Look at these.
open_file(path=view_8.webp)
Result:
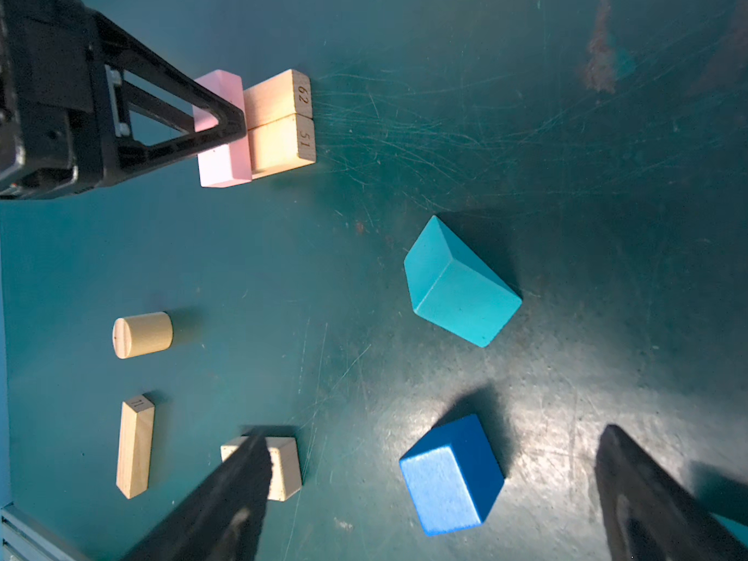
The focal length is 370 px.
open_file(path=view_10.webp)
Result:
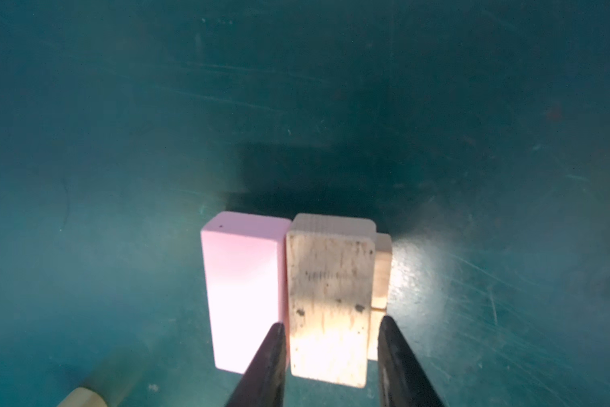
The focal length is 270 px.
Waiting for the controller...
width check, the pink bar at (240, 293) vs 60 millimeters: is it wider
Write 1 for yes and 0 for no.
0
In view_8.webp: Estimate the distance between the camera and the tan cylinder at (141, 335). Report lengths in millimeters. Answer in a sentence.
Measured from the camera, the tan cylinder at (141, 335) is 284 millimeters away.
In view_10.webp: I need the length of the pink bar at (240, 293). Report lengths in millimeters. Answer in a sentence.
The maximum extent of the pink bar at (240, 293) is roughly 60 millimeters.
